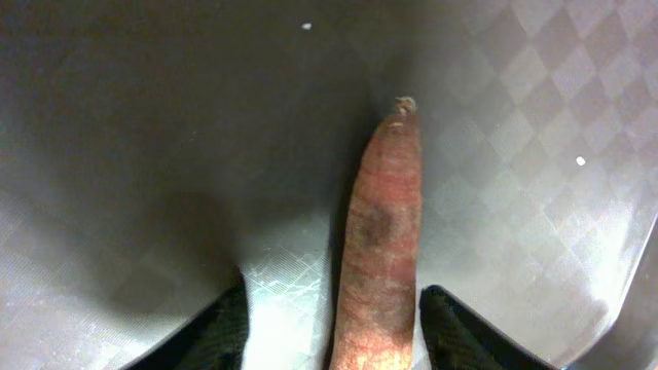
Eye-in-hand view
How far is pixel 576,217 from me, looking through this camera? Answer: Around 11.6 cm.
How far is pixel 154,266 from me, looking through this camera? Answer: Around 8.5 cm.
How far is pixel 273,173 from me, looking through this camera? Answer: Around 8.4 cm.
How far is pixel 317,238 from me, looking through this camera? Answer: Around 9.4 cm.
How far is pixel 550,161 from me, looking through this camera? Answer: Around 10.5 cm.
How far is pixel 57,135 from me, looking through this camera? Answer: Around 7.0 cm.
